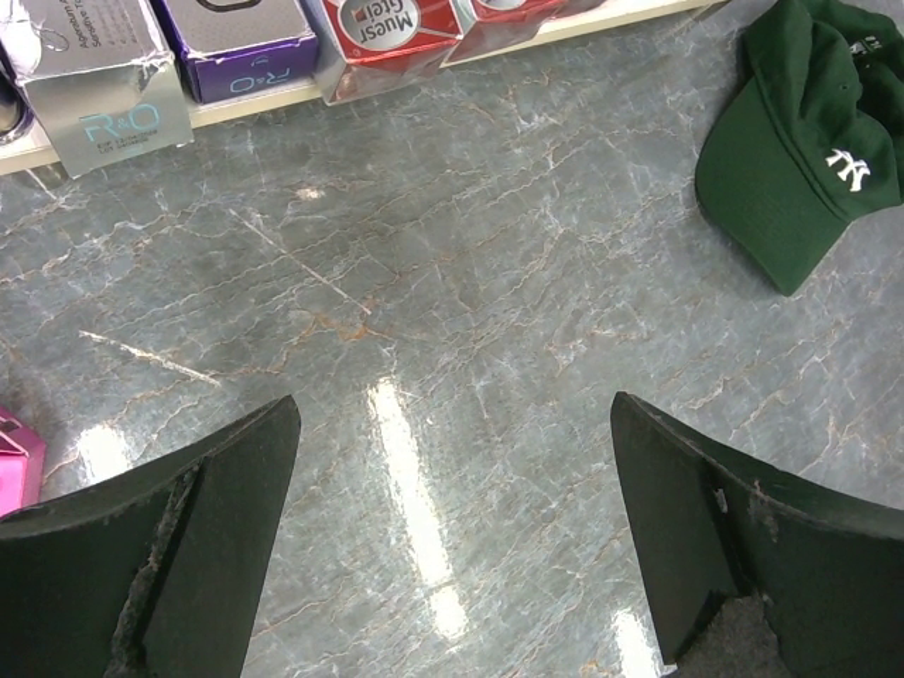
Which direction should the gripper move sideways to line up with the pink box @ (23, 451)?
left
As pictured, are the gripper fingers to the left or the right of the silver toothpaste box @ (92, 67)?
right
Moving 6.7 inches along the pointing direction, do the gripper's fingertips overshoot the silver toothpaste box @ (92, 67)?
yes
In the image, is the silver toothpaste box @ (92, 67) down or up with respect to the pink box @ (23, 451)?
up
